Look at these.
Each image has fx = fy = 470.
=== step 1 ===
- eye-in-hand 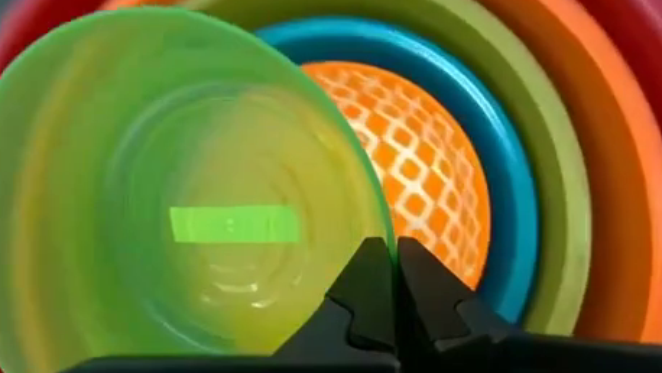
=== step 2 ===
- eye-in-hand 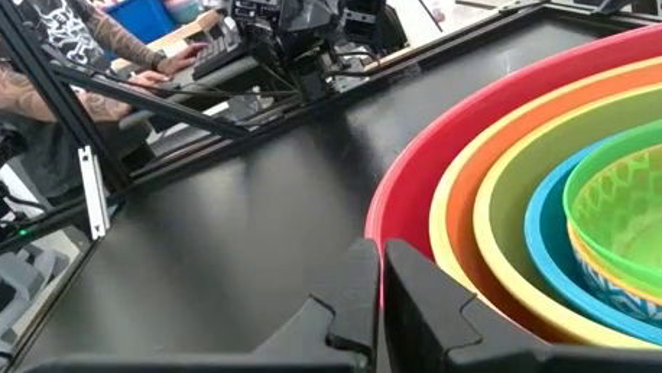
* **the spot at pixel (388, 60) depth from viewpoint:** 74.6 centimeters
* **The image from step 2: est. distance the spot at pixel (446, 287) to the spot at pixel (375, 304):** 1.3 centimeters
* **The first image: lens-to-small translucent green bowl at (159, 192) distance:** 14.5 centimeters
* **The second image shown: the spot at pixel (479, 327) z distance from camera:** 6.5 centimeters
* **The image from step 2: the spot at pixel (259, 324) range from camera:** 33.6 centimeters
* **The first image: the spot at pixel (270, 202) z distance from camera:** 14.2 centimeters
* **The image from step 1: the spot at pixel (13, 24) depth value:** 17.0 centimeters
